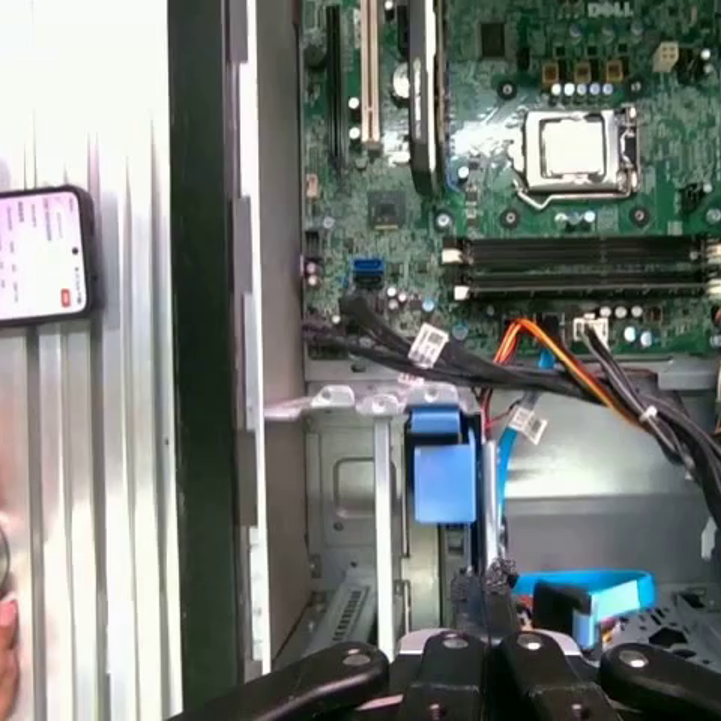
Seen from the camera, the offset of the phone located at (29, 239) from the motherboard located at (512, 156) is 28.7 cm left, 4.5 cm down and 0.8 cm forward.
From the motherboard located at (512, 156), the spot where the square chip socket located at (570, 150) is lies, in the camera's frame, 3.2 cm right, 0.2 cm up and 0.4 cm back.
